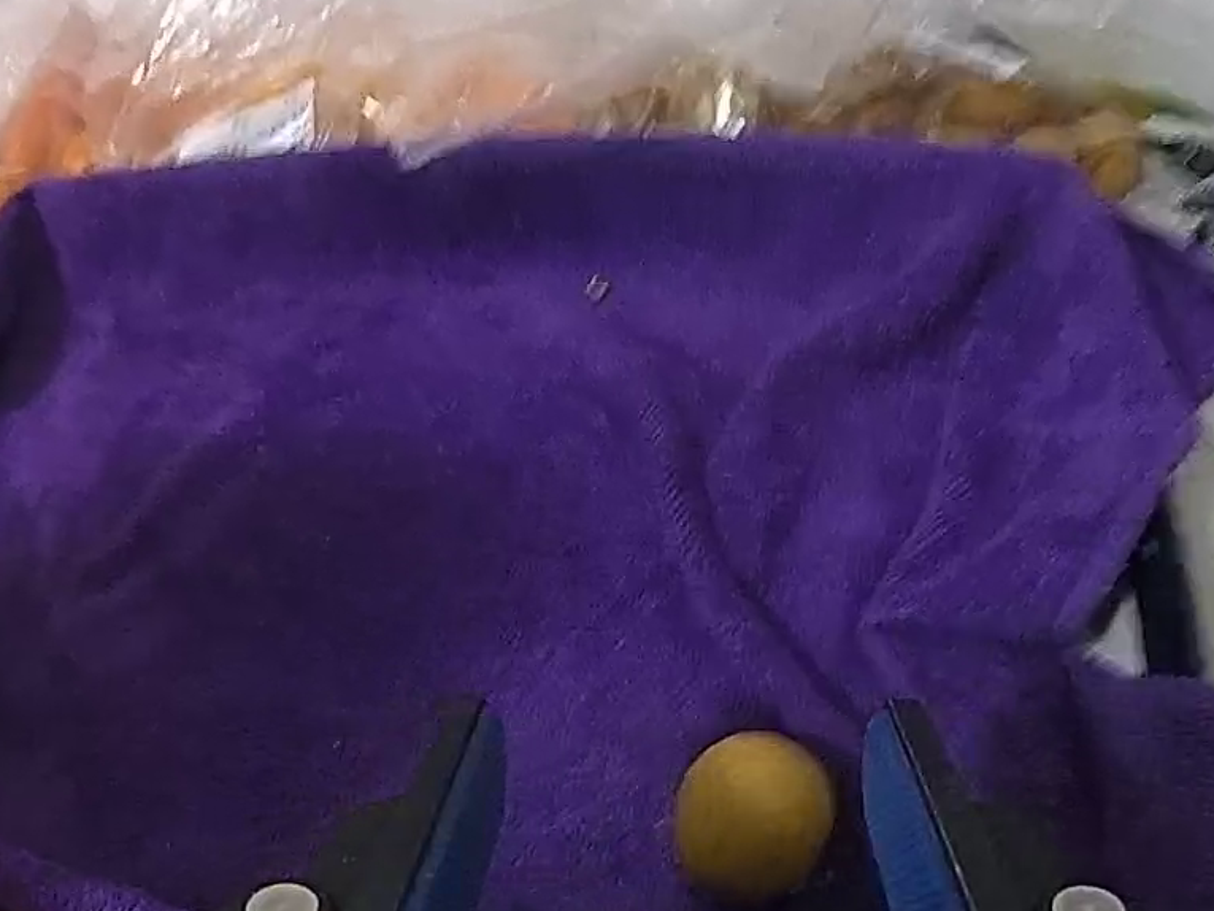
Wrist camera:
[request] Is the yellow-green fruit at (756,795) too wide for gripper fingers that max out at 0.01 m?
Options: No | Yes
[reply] Yes
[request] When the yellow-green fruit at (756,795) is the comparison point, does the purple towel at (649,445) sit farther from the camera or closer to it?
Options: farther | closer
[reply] farther
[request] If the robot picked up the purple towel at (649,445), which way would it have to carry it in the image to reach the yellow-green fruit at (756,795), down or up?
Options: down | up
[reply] down
